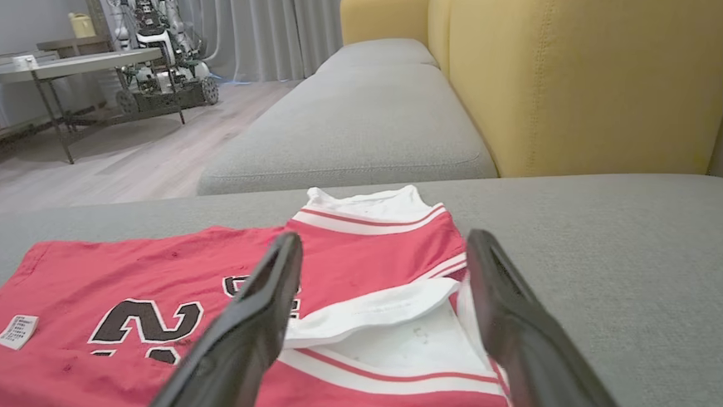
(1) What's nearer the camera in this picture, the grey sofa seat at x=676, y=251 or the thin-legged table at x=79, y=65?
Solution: The grey sofa seat is in front.
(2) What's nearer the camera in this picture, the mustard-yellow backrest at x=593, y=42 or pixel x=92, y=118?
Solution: The mustard-yellow backrest at x=593, y=42 is in front.
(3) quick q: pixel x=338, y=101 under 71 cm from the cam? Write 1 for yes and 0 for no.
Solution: 0
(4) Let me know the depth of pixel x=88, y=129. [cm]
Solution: Maybe 265.9 cm.
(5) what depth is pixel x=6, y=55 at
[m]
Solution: Around 2.281 m.
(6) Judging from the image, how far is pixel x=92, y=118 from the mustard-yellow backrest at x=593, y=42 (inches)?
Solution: About 113.2 in, straight-line.
